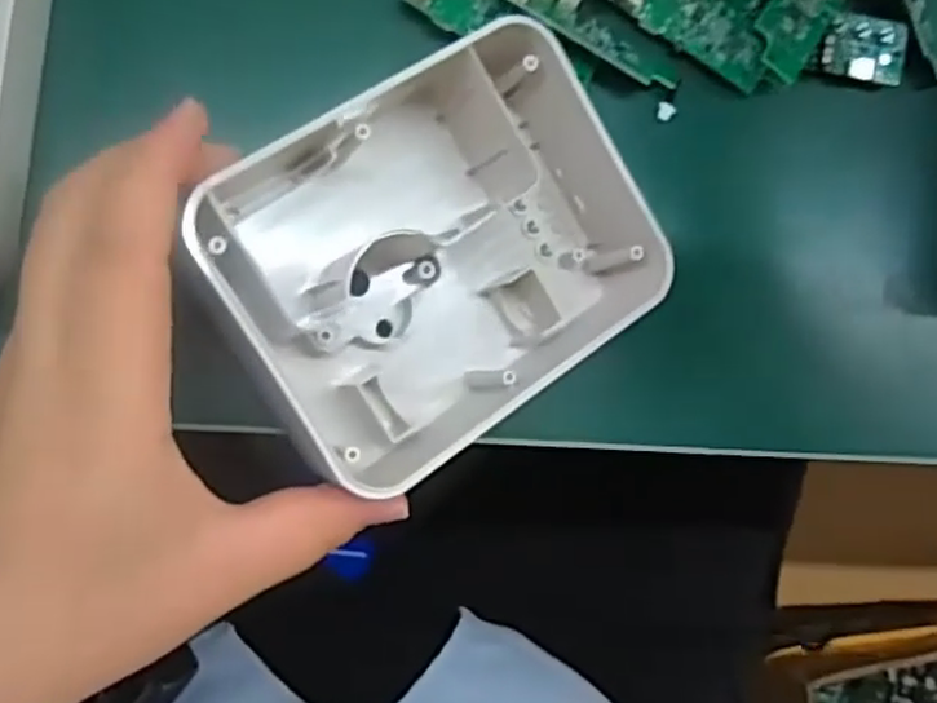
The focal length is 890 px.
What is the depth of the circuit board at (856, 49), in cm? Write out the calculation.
Opposite edges: (819, 45), (905, 62)
Physical span ~ 3.2 cm
Span in the image = sqrt((905 - 819)**2 + (62 - 45)**2) = 88 px
Depth = focal length * physical span / span in the image = 890 * 3.2 / 88 = 32.4 cm
